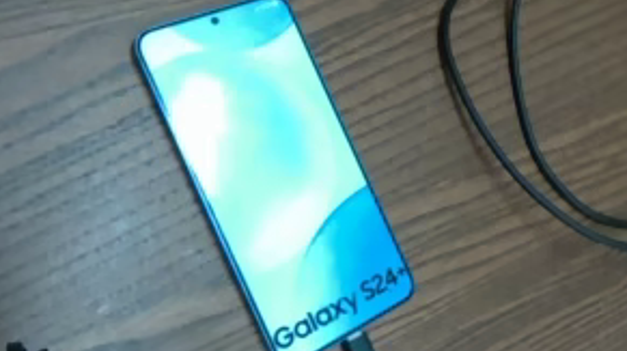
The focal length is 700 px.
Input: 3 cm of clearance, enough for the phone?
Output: No
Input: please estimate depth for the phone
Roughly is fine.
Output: Approx. 31 cm
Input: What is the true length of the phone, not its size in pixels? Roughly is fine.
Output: Approx. 16 cm
